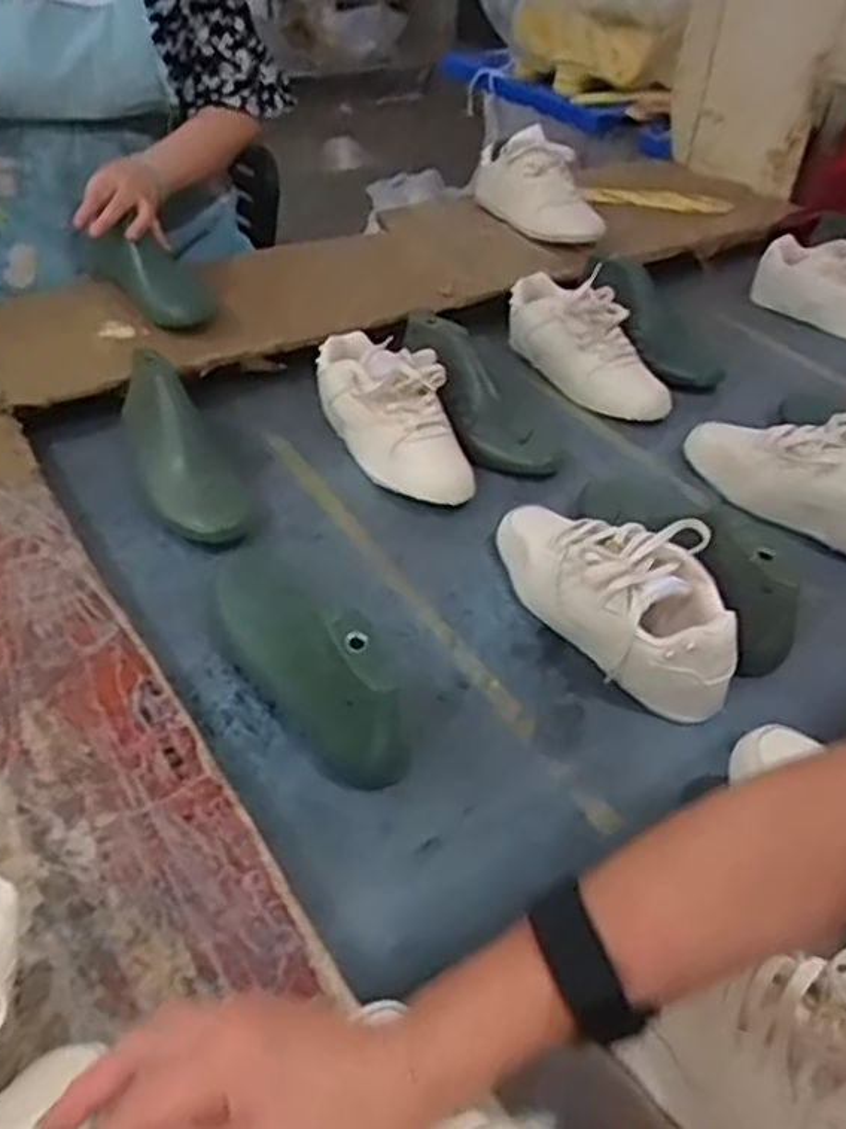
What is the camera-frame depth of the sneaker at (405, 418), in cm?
92.5
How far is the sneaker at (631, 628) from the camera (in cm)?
73.9
